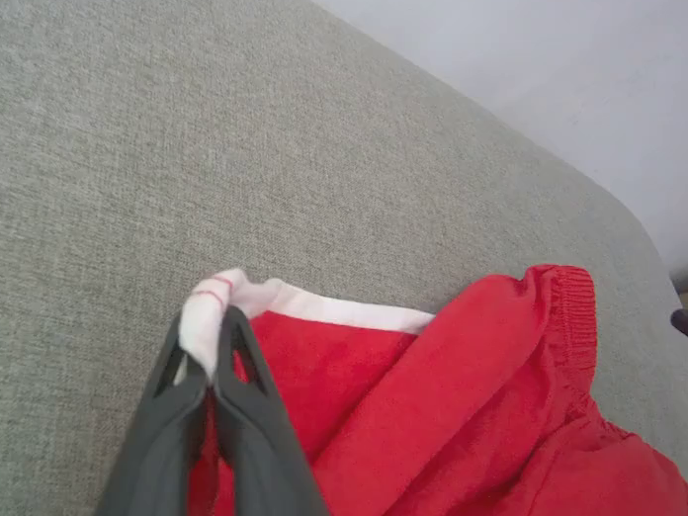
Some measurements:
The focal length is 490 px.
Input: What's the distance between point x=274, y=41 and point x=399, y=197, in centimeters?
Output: 11.0
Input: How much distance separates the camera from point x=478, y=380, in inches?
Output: 8.4
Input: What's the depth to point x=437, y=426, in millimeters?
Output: 188
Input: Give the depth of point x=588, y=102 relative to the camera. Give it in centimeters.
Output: 65.4
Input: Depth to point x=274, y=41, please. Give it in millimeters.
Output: 267
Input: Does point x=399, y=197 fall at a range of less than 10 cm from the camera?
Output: No.
